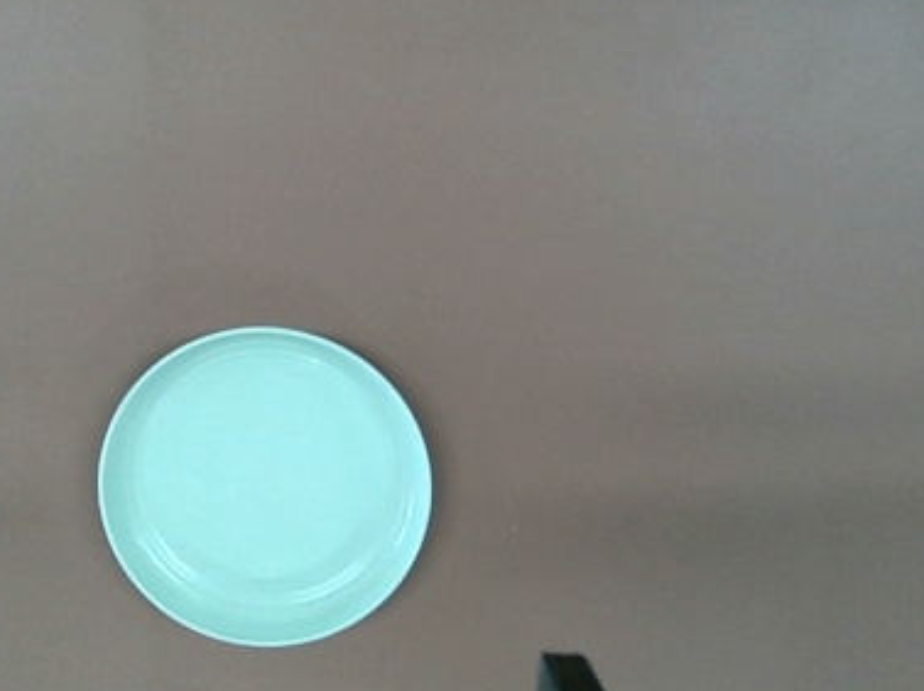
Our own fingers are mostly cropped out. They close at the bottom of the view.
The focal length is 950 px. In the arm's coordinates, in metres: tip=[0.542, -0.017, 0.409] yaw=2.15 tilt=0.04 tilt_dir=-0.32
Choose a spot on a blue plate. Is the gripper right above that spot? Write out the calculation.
Blue plate: pixel (265, 471)
Where the gripper would land: (326, 338)
Gap right in the image ~ -0.038 m
Gap up in the image ~ -0.085 m
Image right, in the arm's axes = (cos(yaw), sin(yaw)) = (cos(2.15), sin(2.15)) = (-0.547, 0.837)
Image up, in the arm's axes = (-sin(yaw), cos(yaw)) = (-0.837, -0.547)
Move = gap right * image right + gap up * image up = -0.038 * (-0.547, 0.837) + (-0.085) * (-0.837, -0.547) = (0.092, 0.015) m
New position = tip + move = (0.542, -0.017) + (0.092, 0.015) = (0.634, -0.002) m
Length of the move = sqrt(0.092**2 + 0.015**2) = 0.093 m
Lined up (within 0.02 m)? 0.093 >= 0.02, so no
